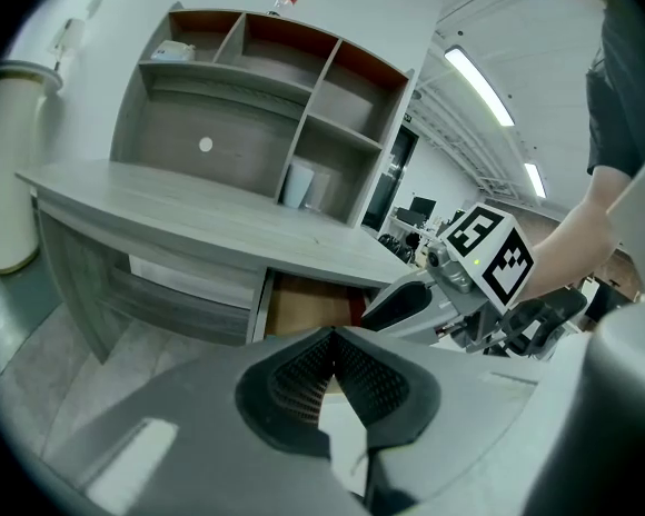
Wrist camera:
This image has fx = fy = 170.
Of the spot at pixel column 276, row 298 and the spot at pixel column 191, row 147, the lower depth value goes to the spot at pixel column 276, row 298.
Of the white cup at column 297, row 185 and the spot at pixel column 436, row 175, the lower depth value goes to the white cup at column 297, row 185.
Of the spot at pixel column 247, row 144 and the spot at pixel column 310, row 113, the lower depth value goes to the spot at pixel column 310, row 113.
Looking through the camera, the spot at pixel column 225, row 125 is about 42.5 cm away.
